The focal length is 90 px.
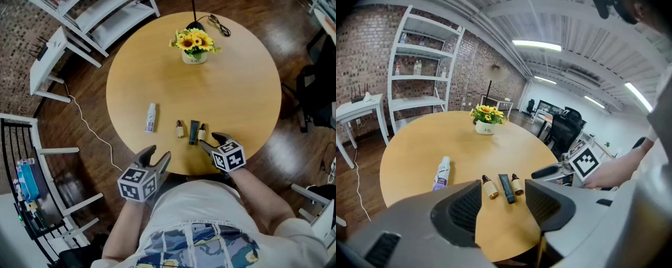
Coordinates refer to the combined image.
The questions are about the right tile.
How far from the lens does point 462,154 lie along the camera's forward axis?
0.347 metres

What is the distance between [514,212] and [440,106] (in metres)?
2.447

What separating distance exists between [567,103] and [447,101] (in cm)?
588.6

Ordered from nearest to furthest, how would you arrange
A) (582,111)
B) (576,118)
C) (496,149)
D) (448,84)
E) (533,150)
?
1. (496,149)
2. (533,150)
3. (576,118)
4. (448,84)
5. (582,111)

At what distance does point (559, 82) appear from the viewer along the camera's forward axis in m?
4.295

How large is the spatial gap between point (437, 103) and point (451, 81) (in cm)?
93.2

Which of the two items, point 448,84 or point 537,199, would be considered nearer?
point 537,199

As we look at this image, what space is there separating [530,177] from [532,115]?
6010mm

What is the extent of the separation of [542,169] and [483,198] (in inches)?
8.42

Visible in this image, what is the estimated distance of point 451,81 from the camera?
70.75 inches

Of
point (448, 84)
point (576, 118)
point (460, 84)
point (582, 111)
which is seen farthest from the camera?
point (582, 111)

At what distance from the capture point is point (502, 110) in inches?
185.79

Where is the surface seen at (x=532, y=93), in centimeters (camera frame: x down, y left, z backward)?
(-270.7, -189.3, -540.4)

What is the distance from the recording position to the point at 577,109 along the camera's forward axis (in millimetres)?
4240

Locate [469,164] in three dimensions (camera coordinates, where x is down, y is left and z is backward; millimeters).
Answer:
(120, 134, -317)

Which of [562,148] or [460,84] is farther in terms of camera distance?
[460,84]

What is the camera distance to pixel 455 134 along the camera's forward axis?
457 millimetres

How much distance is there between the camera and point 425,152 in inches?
11.09

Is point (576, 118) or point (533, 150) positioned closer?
point (533, 150)

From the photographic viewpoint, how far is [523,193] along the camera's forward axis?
277 mm

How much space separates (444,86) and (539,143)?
2345mm

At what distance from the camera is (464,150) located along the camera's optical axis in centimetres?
37.6

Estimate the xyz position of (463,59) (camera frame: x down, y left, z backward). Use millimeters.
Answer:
(-1914, 1018, -1703)
